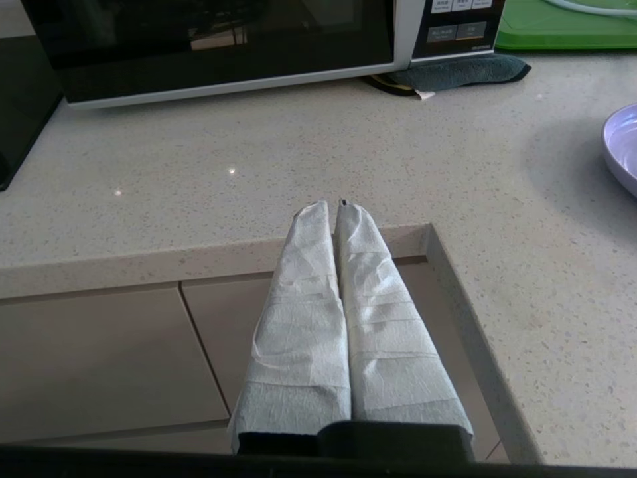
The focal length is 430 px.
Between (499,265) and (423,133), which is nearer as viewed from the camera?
(499,265)

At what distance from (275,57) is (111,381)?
386 millimetres

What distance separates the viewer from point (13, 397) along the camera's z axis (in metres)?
0.433

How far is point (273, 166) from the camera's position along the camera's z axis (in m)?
0.409

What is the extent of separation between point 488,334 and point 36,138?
499 millimetres

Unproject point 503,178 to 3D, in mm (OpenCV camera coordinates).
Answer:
(159, -52, 378)

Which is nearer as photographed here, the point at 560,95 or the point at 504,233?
the point at 504,233

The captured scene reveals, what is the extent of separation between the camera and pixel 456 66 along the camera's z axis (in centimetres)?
49.0

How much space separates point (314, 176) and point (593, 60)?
37.5 centimetres

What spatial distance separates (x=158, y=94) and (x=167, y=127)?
0.036 meters

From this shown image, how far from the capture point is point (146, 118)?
48.0 centimetres

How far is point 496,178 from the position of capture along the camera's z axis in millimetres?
378

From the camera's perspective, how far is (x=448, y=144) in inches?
16.43

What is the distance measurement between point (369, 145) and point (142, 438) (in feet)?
1.536

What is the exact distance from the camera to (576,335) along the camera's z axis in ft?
0.917

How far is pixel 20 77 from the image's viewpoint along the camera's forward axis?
0.552m

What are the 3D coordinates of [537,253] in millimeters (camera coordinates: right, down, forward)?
(160, 11, 323)

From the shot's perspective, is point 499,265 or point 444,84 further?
point 444,84

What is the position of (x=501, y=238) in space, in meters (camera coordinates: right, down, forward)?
(0.138, 0.000, 0.333)

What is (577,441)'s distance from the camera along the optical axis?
9.24 inches
